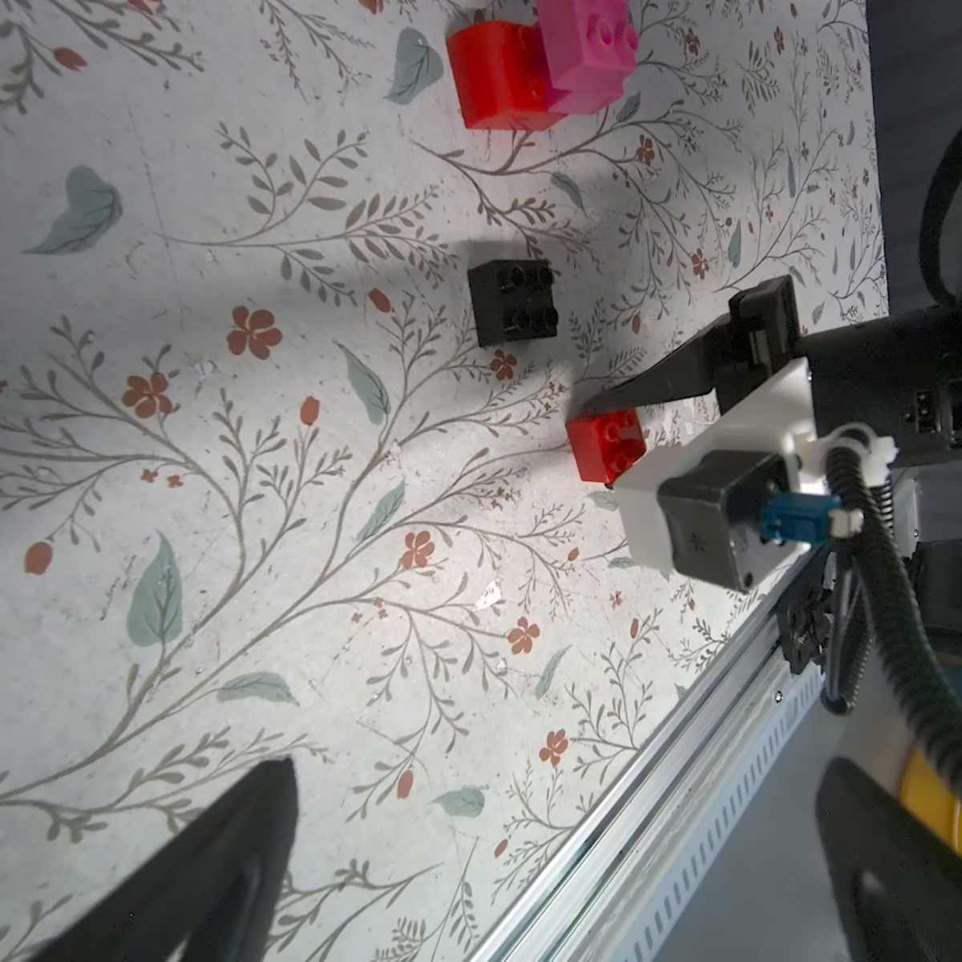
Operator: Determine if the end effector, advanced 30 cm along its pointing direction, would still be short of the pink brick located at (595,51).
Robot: no
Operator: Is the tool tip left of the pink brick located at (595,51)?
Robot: yes
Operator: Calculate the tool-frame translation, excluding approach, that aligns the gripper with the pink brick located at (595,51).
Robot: 1.8 cm to the right; 13.2 cm up
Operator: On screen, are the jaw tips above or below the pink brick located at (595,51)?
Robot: below
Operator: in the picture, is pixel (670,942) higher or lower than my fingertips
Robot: lower
